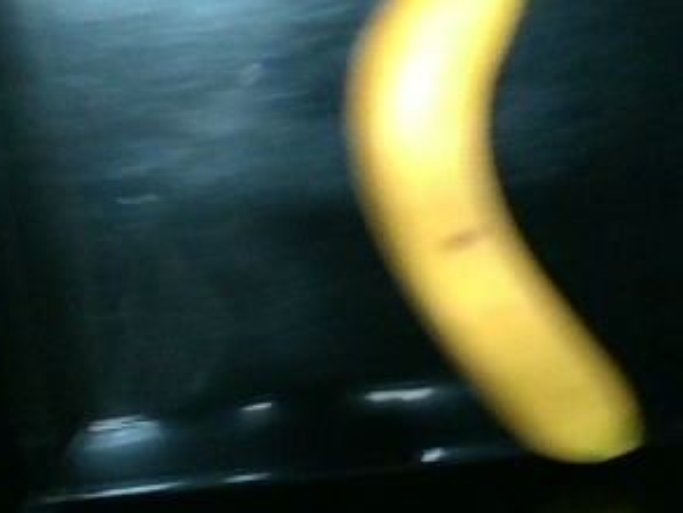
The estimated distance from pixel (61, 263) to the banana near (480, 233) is 15.0 centimetres.
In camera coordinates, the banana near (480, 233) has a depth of 29.2 centimetres.
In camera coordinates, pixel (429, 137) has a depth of 28.5 centimetres.
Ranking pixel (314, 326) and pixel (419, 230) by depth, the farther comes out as pixel (314, 326).
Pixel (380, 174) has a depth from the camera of 29.2 centimetres.
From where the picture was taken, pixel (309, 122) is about 32.0 centimetres away.
